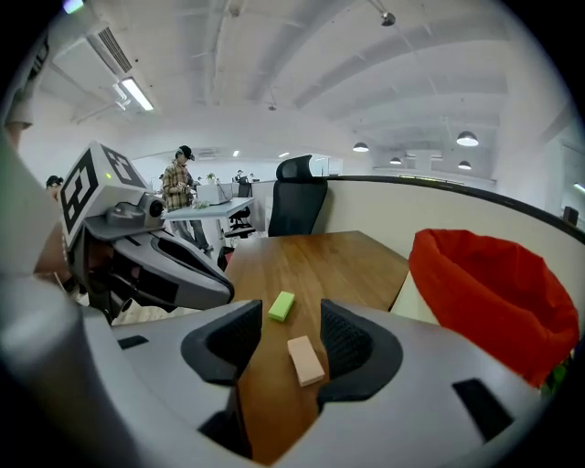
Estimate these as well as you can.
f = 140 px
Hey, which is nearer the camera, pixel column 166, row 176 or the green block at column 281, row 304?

The green block at column 281, row 304.

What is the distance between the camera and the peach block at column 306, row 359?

0.14 m.

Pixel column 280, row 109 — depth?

3.35 m.

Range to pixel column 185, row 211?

1.31 m.

